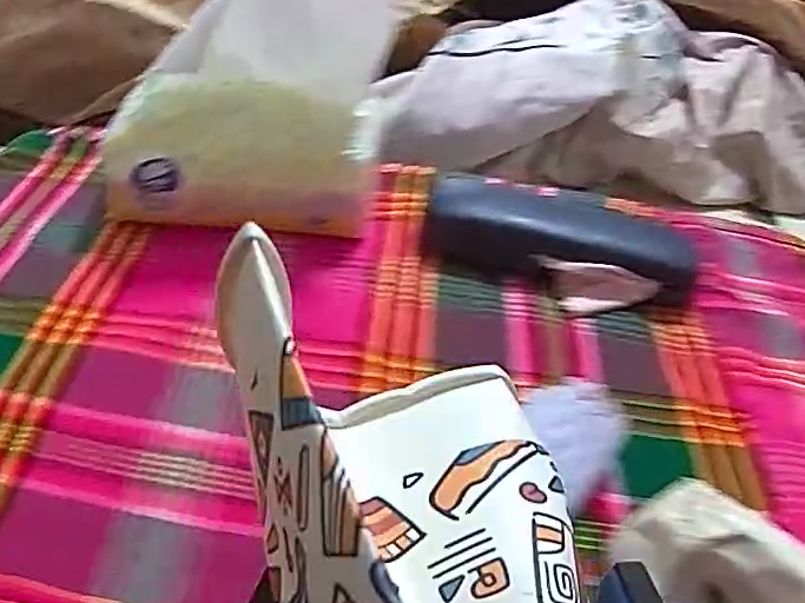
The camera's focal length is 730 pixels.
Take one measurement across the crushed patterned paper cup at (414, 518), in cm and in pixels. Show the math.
Real size ≈ 4.7 cm
Endpoints: (266, 553), (565, 483)
Apparent size = √((565 - 266)² + (553 - 483)²) = 307 px
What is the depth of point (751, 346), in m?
0.345
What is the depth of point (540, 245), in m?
0.342
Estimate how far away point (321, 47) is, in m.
0.310
